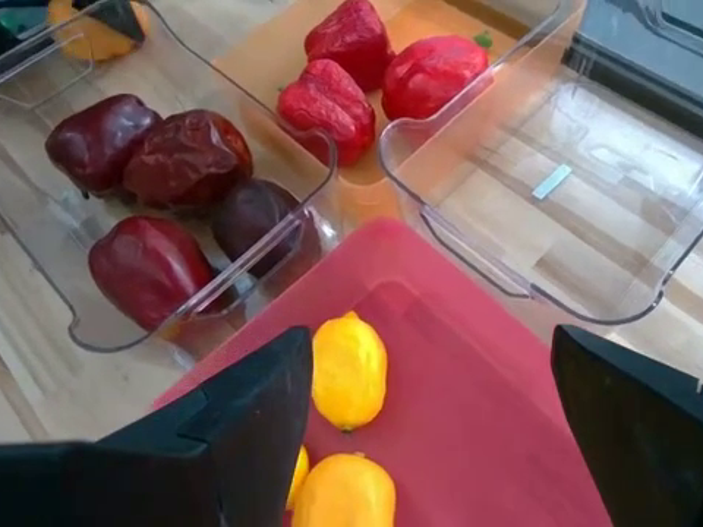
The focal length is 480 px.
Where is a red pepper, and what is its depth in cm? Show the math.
Location: (321, 103)
Edge pixels: (298, 79), (367, 148)
Apparent size = sqrt((367 - 298)^2 + (148 - 79)^2) = 98 px
Physical size ≈ 7.3 cm
Distance = focal length * physical size / apparent size = 480 * 7.3 / 98 = 35.8 cm
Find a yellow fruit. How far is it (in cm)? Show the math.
Location: (347, 492)
Edge pixels: (302, 490), (394, 490)
Apparent size = 394 - 302 = 92 px
Physical size ≈ 4.9 cm
Distance = focal length * physical size / apparent size = 480 * 4.9 / 92 = 25.6 cm
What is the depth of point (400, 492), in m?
0.28
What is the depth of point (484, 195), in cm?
37.5
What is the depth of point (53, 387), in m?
0.33
